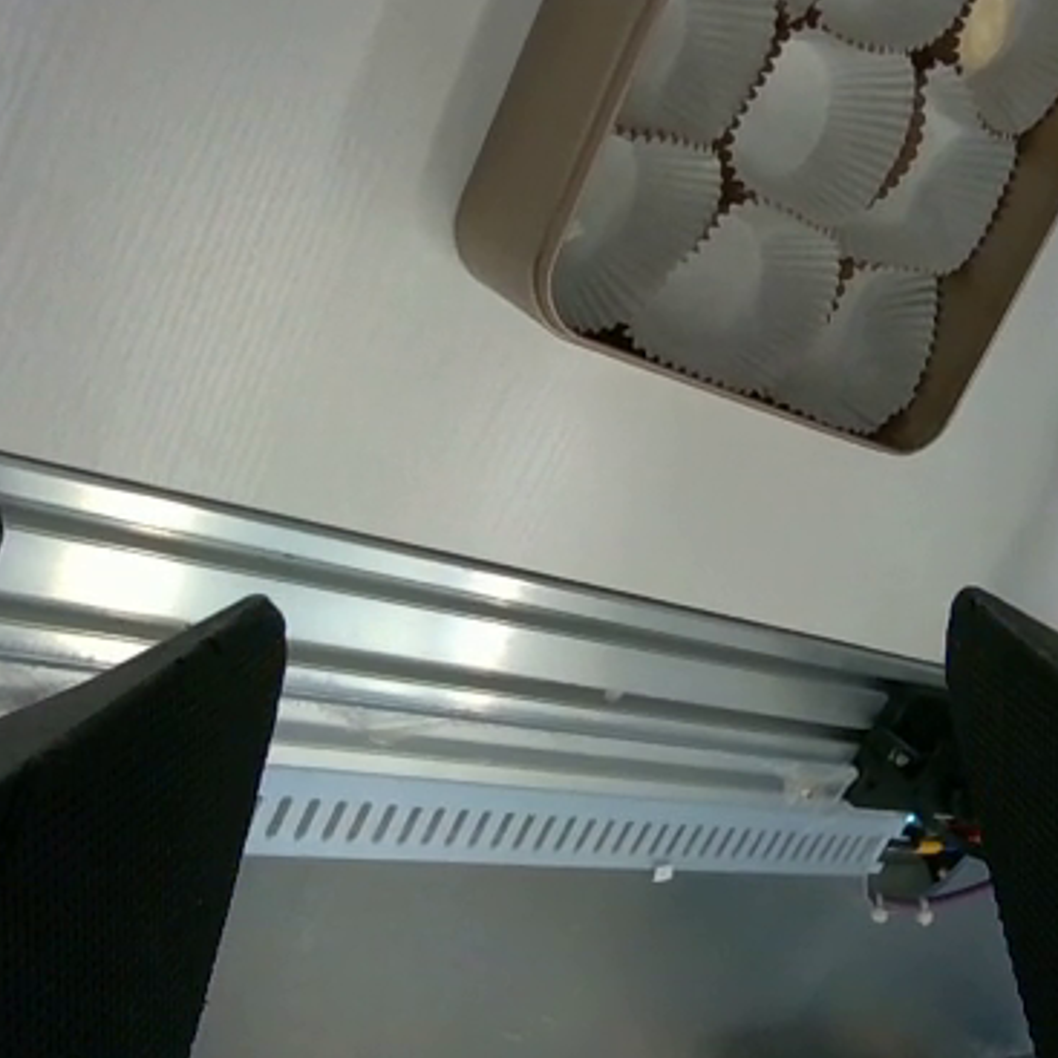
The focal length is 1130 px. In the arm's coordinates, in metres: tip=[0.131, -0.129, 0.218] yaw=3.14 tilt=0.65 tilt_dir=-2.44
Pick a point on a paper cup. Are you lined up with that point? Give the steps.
Paper cup: at (814, 148)
Spot straight below the gripper: (227, 241)
Offset right in the picture: about 0.192 m
Offset up in the picture: about 0.007 m
Picture right, in the arm's axes = (cos(yaw), sin(yaw)) = (cos(3.14), sin(3.14)) = (-1.000, 0.002)
Picture up, in the arm's axes = (-sin(yaw), cos(yaw)) = (-0.002, -1.000)
Move = offset right * picture right + offset up * picture up = 0.192 * (-1.000, 0.002) + 0.007 * (-0.002, -1.000) = (-0.192, -0.007) m
New position = tip + move = (0.131, -0.129) + (-0.192, -0.007) = (-0.061, -0.136) m
Distance to move = sqrt((-0.192)^2 + (-0.007)^2) = 0.192 m
Lined up (within 0.02 m)? 0.192 >= 0.02, so no
